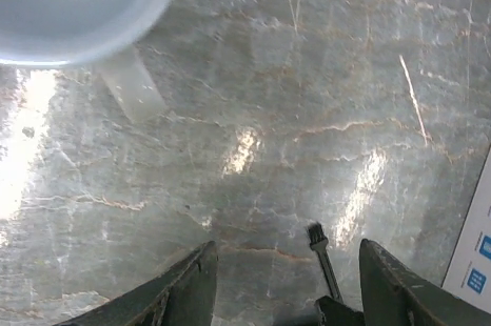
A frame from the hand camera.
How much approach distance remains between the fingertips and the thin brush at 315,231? Roughly 8.4 cm ahead of the tips.
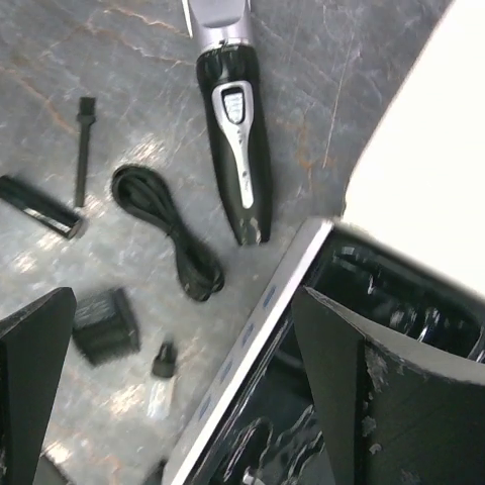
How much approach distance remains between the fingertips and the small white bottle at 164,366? Roughly 3.6 cm ahead of the tips.
